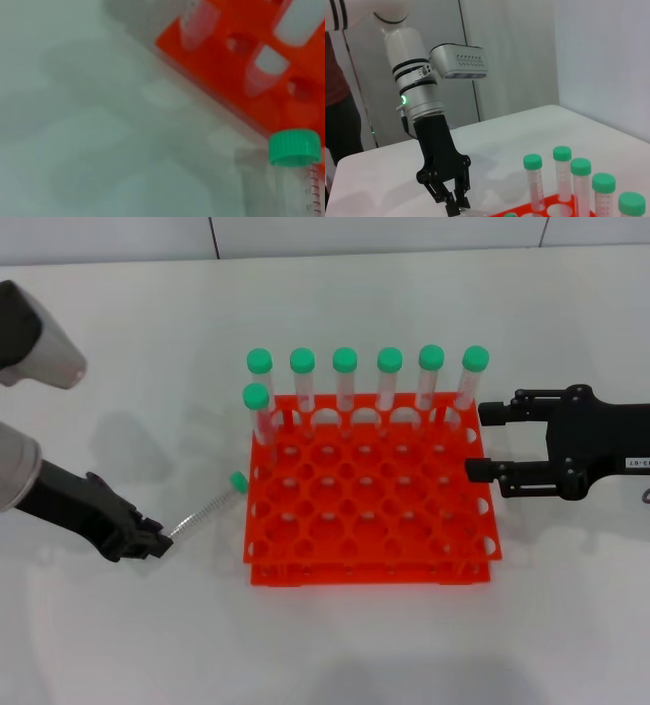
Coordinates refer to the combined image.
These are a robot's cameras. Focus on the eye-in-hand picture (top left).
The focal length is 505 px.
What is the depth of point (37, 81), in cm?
21.7
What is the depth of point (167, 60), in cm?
23.8
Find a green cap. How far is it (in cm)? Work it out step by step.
Location: (295, 147)
Edges: (268, 148), (321, 148)
Apparent size = 321 - 268 = 53 px
Real size ≈ 2.0 cm
Distance = focal length * real size / apparent size = 505 * 2.0 / 53 = 19.1 cm
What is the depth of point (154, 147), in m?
0.22
